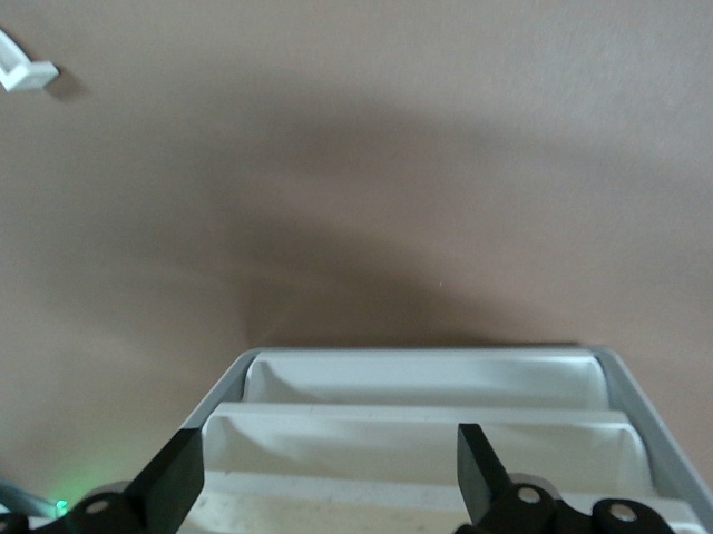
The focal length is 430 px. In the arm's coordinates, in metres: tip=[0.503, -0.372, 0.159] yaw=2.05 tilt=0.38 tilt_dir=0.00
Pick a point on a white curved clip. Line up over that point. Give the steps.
White curved clip: at (20, 75)
Going straight down, the gripper lands at: (385, 266)
Offset right in the picture: about -0.239 m
Offset up in the picture: about 0.131 m
Picture right, in the arm's axes = (cos(yaw), sin(yaw)) = (cos(2.05), sin(2.05)) = (-0.461, 0.887)
Picture up, in the arm's axes = (-sin(yaw), cos(yaw)) = (-0.887, -0.461)
Move = offset right * picture right + offset up * picture up = -0.239 * (-0.461, 0.887) + 0.131 * (-0.887, -0.461) = (-0.006, -0.272) m
Target = tip + move = (0.503, -0.372) + (-0.006, -0.272) = (0.497, -0.644) m
Length of the move = sqrt((-0.006)^2 + (-0.272)^2) = 0.272 m
Lined up before the move (within 0.02 m)? 0.272 >= 0.02, so no
